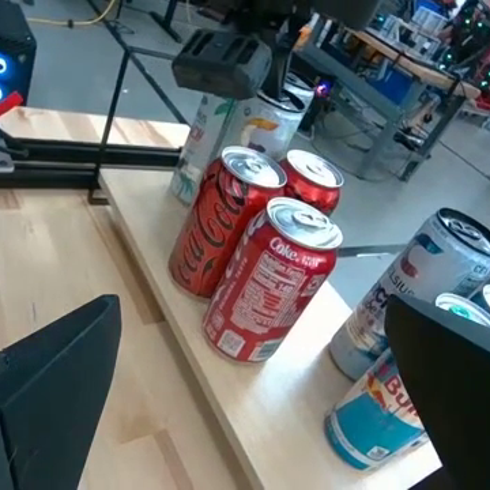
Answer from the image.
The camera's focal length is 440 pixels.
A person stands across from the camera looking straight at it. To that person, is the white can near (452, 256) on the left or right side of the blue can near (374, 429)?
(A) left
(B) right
A
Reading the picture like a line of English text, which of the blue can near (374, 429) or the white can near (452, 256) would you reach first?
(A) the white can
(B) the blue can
B
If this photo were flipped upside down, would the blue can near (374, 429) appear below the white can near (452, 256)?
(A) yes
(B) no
B
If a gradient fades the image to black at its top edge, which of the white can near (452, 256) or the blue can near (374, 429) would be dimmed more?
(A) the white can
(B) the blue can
A
